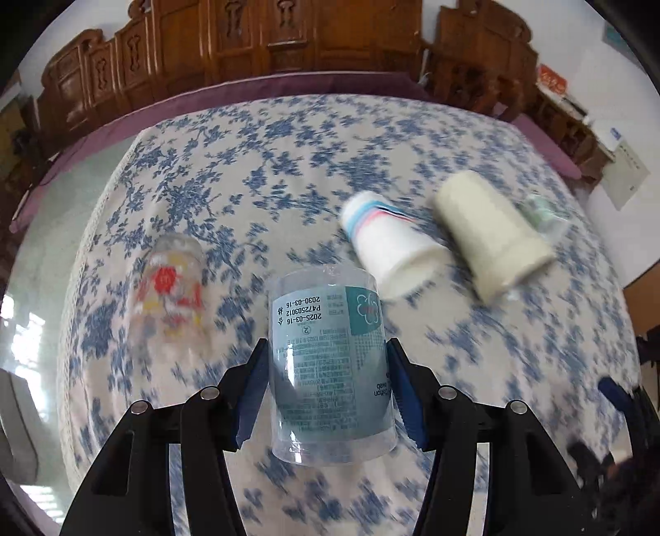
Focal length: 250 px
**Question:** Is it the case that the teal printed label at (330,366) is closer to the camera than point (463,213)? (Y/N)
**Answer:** Y

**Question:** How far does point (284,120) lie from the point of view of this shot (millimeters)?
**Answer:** 369 millimeters

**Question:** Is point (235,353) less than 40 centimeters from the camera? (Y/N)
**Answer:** Y

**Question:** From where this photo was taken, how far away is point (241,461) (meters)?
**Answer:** 0.158 meters

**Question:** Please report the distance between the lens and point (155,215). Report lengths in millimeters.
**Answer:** 265 millimeters

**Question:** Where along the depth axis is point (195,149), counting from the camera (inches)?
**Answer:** 13.0 inches

